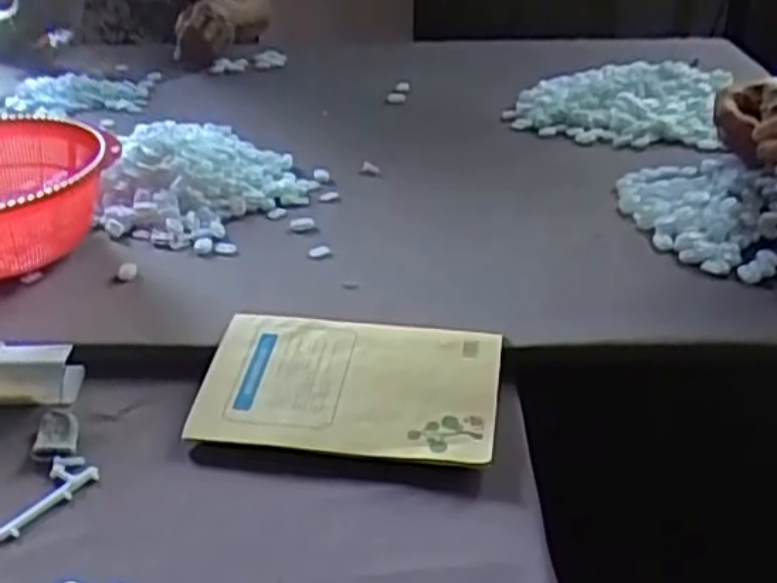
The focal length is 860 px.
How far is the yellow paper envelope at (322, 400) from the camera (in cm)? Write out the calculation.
Edges: (203, 377), (498, 404)
Actual size ~ 20.9 cm
Size in the image = sqrt((498 - 203)**2 + (404 - 377)**2) = 296 px
Distance from the camera = focal length * actual size / size in the image = 860 * 20.9 / 296 = 60.7 cm
